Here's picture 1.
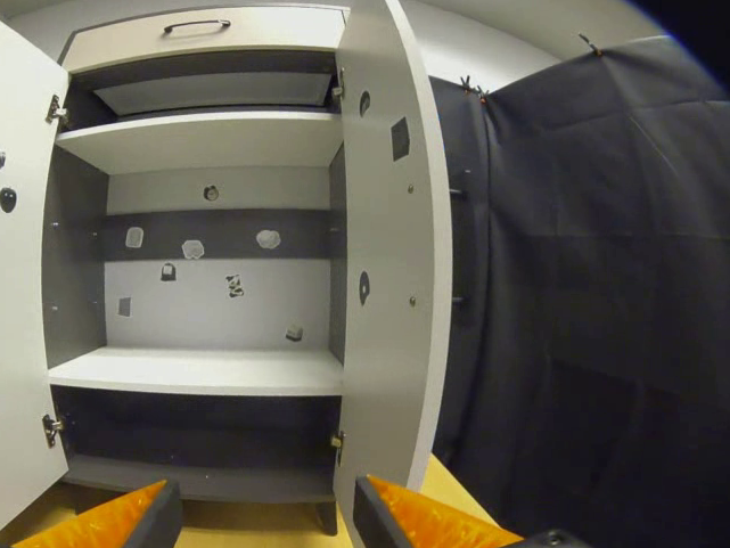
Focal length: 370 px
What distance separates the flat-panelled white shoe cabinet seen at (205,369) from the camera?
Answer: The flat-panelled white shoe cabinet seen at (205,369) sits about 20.3 inches away.
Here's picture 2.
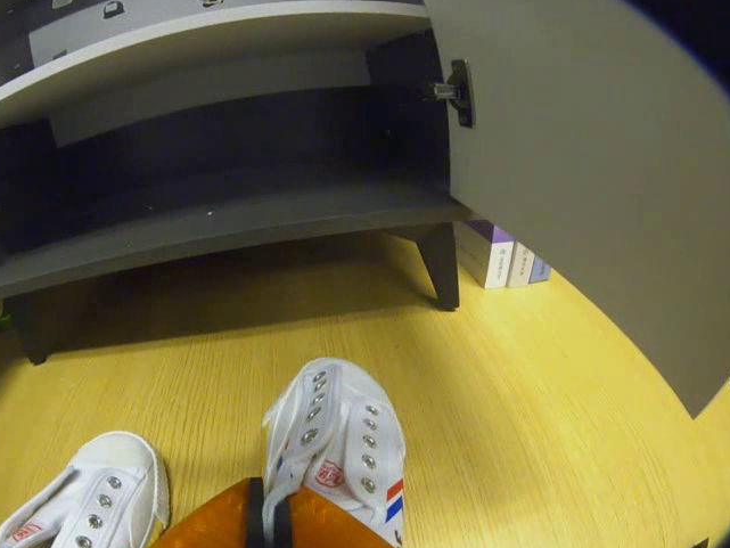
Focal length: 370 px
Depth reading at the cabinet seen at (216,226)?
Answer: I'd estimate 10.5 inches.
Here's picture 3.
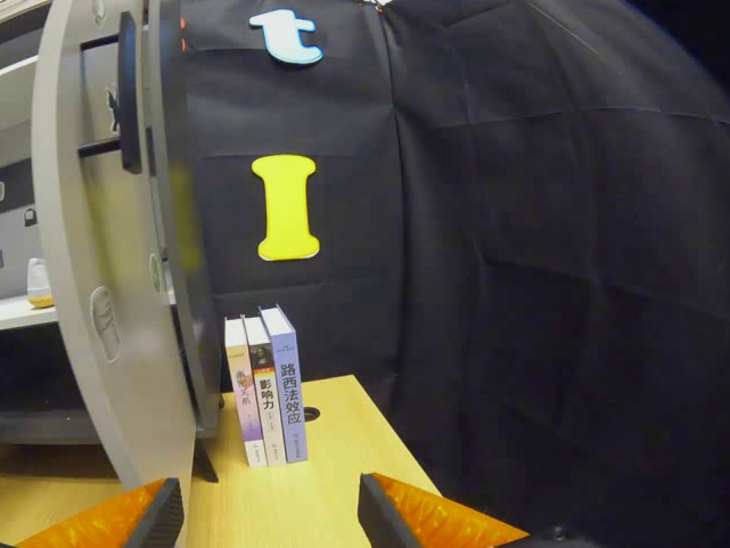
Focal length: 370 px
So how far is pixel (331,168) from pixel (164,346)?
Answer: Estimated: 28.7 inches.
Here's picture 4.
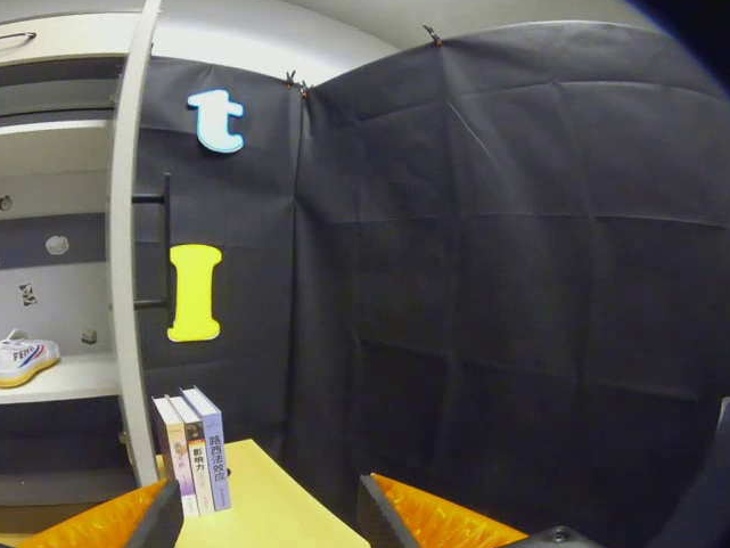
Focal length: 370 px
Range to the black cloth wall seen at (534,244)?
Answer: Looks like 29.5 inches.
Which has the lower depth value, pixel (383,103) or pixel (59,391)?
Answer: It's pixel (59,391).
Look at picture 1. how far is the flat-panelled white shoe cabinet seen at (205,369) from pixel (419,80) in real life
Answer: About 20.9 inches, straight-line.
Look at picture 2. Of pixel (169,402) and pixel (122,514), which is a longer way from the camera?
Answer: pixel (169,402)
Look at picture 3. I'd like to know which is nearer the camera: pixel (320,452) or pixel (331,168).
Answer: Should be pixel (320,452).
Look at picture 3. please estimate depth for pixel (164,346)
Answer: It's about 12.5 inches away.
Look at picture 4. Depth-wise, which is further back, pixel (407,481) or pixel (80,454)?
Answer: Looks like pixel (407,481).
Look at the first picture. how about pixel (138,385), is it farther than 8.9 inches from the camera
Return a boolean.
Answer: true
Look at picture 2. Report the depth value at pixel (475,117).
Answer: Roughly 9.0 inches.
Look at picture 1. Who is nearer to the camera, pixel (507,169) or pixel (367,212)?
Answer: Pretty sure it's pixel (367,212).
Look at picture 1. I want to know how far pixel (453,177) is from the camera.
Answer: 44.4 inches or so.
